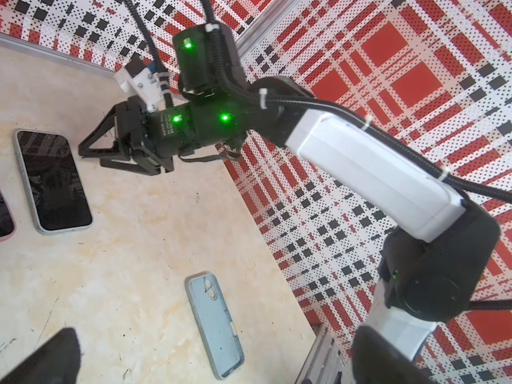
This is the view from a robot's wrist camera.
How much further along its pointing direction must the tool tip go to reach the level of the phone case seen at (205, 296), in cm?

That'd be 29.7 cm.

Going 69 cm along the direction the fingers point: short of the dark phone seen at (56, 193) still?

No.

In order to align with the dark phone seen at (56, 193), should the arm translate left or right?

Left, I think.

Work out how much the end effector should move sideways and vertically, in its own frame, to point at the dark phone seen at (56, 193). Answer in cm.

To center the dark phone seen at (56, 193) on the tool axis, the gripper moves 21.5 cm to the left and 9.5 cm down.

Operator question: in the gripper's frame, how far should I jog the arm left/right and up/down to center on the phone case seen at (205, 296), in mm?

Move the gripper 13 mm to the left and 298 mm down.

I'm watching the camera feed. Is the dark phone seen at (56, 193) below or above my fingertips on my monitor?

In the photo, the dark phone seen at (56, 193) is above the fingertips.

